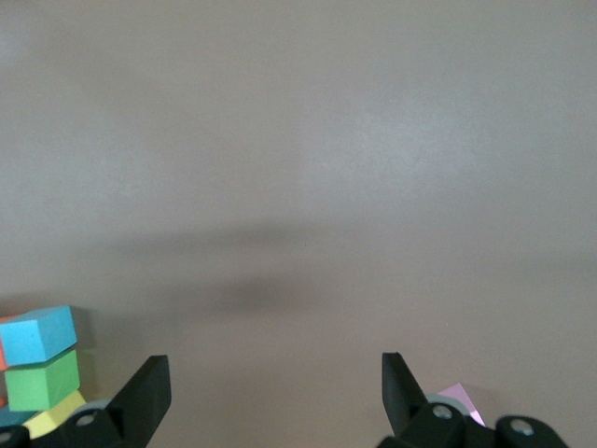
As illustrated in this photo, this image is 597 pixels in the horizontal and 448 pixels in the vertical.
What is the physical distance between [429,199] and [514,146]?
0.415 feet

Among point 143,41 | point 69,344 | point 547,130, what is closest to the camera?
point 547,130

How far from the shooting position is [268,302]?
514 millimetres

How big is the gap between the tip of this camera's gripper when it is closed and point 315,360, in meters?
0.379

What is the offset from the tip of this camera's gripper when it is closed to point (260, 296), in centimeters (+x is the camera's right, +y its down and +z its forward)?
(-4.6, 4.1, 35.0)

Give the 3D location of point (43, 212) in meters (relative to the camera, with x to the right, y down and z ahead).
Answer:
(-0.380, -0.019, 0.528)

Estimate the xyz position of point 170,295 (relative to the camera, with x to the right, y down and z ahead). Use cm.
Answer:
(-19.0, 10.2, 52.5)

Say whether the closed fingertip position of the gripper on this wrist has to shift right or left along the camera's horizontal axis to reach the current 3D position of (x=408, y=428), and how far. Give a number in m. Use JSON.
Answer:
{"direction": "right", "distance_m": 0.040}

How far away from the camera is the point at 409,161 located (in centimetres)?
47.7

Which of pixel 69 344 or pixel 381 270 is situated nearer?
pixel 381 270

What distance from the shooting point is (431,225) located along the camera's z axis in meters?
0.483

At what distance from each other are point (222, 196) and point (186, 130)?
0.104 m

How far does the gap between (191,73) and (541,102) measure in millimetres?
459

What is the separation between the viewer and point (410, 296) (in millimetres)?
495

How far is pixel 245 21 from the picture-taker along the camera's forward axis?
47.6 centimetres

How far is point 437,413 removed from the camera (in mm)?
102

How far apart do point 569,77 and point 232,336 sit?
562 millimetres

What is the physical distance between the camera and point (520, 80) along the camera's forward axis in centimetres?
45.5

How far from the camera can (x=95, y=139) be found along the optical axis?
510 mm

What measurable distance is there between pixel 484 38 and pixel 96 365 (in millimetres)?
714

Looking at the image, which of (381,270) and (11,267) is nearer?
(381,270)

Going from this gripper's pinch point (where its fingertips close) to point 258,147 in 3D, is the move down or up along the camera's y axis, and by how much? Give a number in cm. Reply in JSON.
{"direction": "up", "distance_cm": 16.5}

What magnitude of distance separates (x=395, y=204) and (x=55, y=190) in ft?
1.603

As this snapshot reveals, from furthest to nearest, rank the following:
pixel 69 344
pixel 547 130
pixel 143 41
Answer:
pixel 69 344, pixel 143 41, pixel 547 130

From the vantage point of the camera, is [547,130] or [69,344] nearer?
[547,130]

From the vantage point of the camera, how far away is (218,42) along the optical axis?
48.2 cm

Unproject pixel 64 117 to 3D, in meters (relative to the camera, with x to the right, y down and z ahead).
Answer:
(-0.337, -0.155, 0.511)
